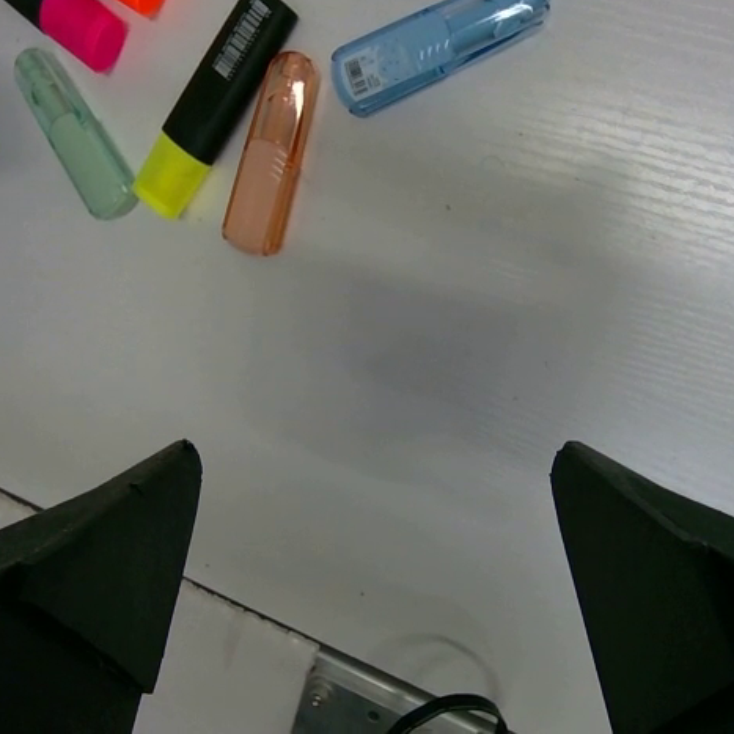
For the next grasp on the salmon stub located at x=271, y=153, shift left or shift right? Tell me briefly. Hmm, left.
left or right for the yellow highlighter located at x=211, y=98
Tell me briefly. I'm going with left.
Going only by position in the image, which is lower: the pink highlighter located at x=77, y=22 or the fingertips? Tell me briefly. The fingertips are lower in the image.
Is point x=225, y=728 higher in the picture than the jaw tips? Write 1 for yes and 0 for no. 0.
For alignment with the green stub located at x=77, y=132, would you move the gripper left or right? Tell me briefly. My answer: left.
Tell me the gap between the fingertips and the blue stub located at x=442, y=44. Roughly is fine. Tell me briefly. The blue stub located at x=442, y=44 is 162 mm away.
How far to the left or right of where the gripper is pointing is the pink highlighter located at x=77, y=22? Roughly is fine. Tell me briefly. Estimate: 130 mm to the left.
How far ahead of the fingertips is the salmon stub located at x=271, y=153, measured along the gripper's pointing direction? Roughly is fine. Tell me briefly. 156 mm more.
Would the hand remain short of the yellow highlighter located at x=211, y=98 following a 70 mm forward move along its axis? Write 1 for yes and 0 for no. 1
